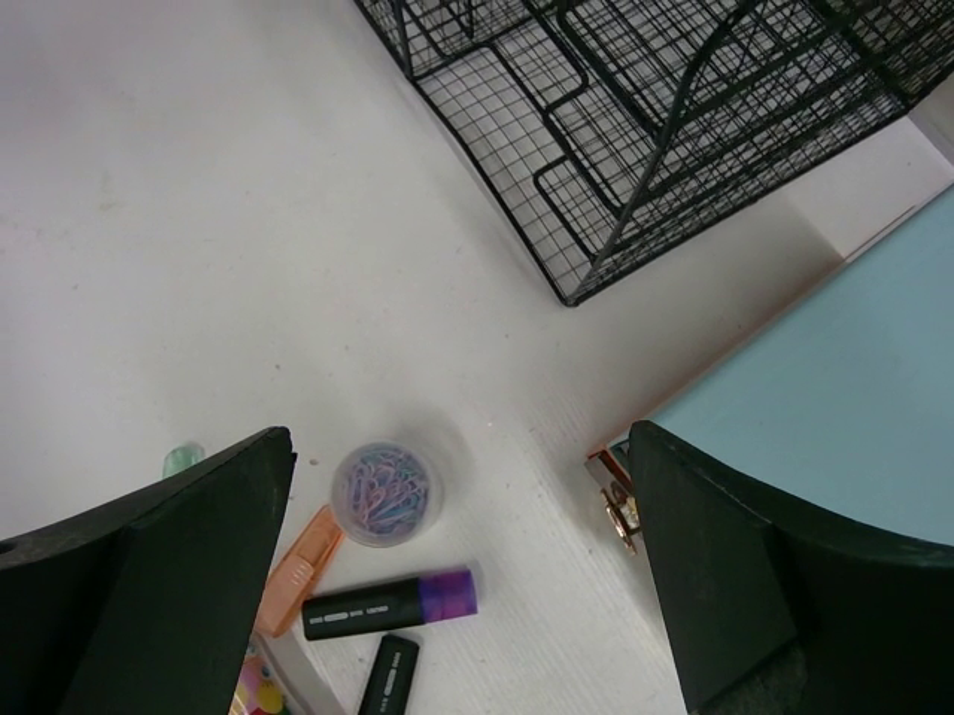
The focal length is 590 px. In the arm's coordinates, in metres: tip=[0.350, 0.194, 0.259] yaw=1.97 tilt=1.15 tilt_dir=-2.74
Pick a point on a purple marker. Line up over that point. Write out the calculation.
Purple marker: at (422, 599)
Where the gripper would land: (477, 494)
Offset right in the picture ≈ -0.033 m
Offset up in the picture ≈ -0.061 m
Picture right, in the arm's axes = (cos(yaw), sin(yaw)) = (cos(1.97), sin(1.97)) = (-0.389, 0.921)
Picture up, in the arm's axes = (-sin(yaw), cos(yaw)) = (-0.921, -0.389)
Move = offset right × picture right + offset up × picture up = -0.033 × (-0.389, 0.921) + (-0.061) × (-0.921, -0.389) = (0.069, -0.007) m
Goal = tip + move = (0.350, 0.194) + (0.069, -0.007) = (0.419, 0.187) m
Distance to move = √(0.069² + (-0.007)²) = 0.069 m
Already lined up (within 0.02 m)? 0.069 ≥ 0.02, so no
